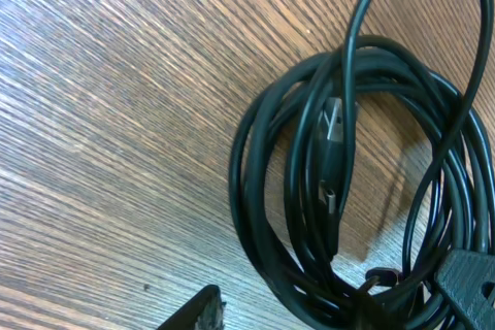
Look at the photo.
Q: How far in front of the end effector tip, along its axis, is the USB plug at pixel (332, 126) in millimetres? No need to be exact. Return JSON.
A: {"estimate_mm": 46}
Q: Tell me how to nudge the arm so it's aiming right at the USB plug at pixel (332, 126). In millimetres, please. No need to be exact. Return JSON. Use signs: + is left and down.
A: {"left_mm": -16, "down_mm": -39}
